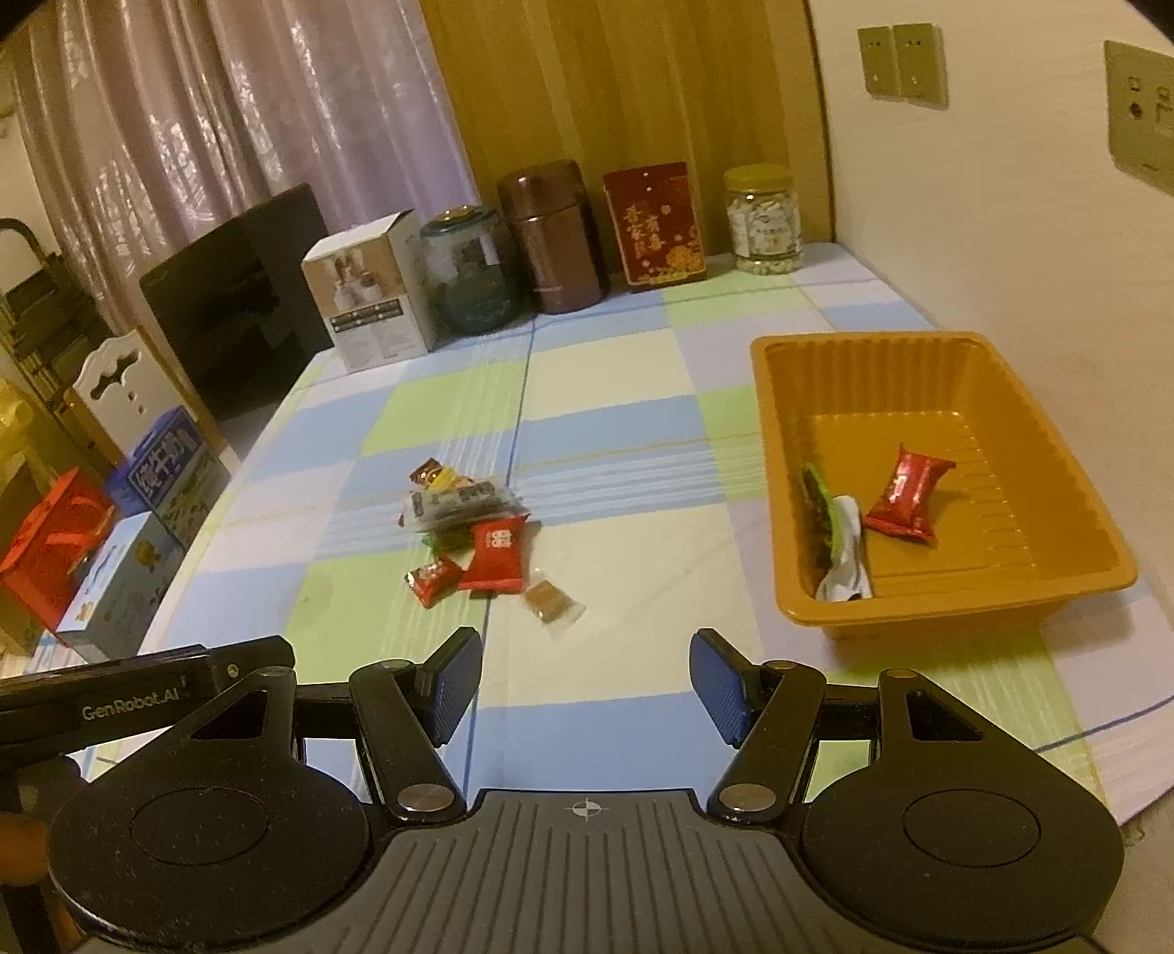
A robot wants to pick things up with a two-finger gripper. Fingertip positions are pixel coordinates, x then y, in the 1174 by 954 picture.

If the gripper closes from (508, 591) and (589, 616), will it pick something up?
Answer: No

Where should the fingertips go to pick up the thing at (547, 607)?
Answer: [[521, 623], [571, 582]]

